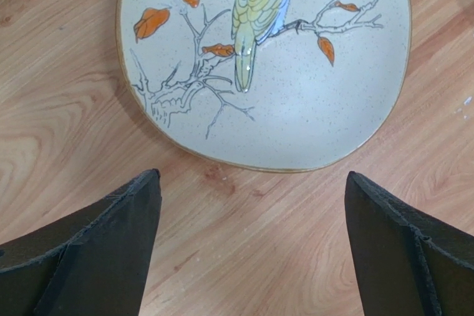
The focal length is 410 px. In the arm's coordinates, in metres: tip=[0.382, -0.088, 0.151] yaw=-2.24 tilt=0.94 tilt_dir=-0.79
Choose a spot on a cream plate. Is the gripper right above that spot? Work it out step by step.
Cream plate: pixel (262, 36)
Where the gripper would land: (221, 170)
Gap right in the picture: about 0.027 m
Gap up in the picture: about 0.094 m
Picture right, in the arm's axes = (cos(yaw), sin(yaw)) = (cos(-2.24), sin(-2.24)) = (-0.620, -0.784)
Picture up, in the arm's axes = (-sin(yaw), cos(yaw)) = (0.784, -0.620)
Move = gap right * picture right + gap up * picture up = 0.027 * (-0.620, -0.784) + 0.094 * (0.784, -0.620) = (0.057, -0.079) m
Goal = tip + move = (0.382, -0.088) + (0.057, -0.079) = (0.439, -0.167) m
Distance to move = sqrt(0.057^2 + (-0.079)^2) = 0.097 m
Lined up (within 0.02 m)? 0.097 >= 0.02, so no
